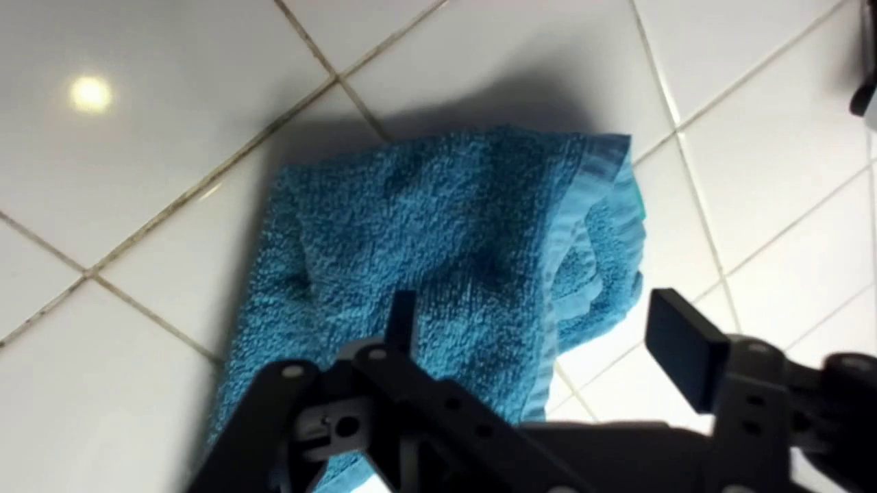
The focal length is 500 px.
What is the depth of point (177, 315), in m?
0.194
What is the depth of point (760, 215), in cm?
28.3
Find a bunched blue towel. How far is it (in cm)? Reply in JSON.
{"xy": [424, 225], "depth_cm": 18.5}
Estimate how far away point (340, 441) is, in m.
0.115
